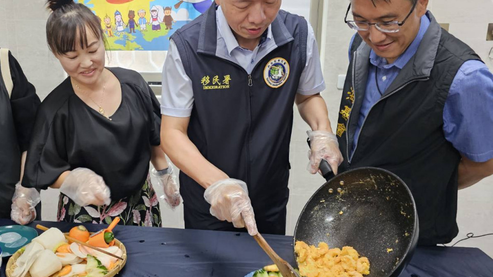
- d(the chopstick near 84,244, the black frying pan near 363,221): 0.72 meters
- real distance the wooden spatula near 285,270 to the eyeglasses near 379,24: 0.68 meters
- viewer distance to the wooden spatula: 1.12 meters
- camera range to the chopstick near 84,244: 1.31 meters
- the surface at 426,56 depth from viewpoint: 1.33 meters
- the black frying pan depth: 1.26 meters
